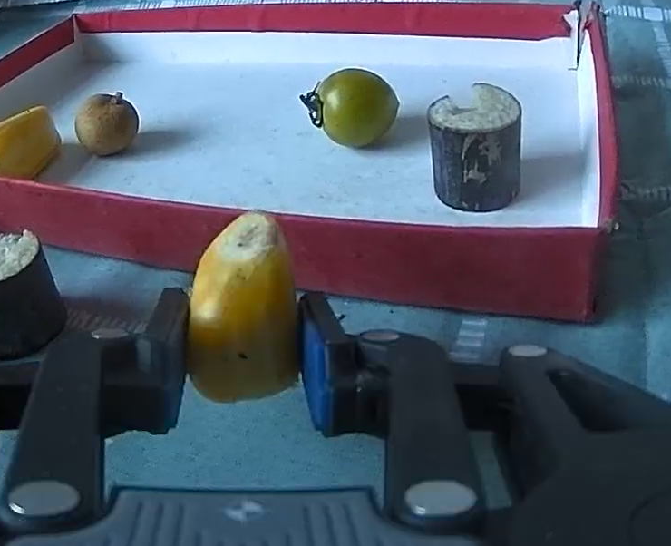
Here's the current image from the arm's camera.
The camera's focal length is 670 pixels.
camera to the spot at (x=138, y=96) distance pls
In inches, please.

about 13.9 inches

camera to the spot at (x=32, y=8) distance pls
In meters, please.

about 0.536 meters

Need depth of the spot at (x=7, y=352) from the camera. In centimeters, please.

about 20.3 centimeters

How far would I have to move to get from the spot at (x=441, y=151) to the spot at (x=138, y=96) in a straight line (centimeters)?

about 19.4 centimeters

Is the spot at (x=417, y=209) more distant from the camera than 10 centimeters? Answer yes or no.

yes

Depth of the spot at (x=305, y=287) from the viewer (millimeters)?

about 218 millimeters

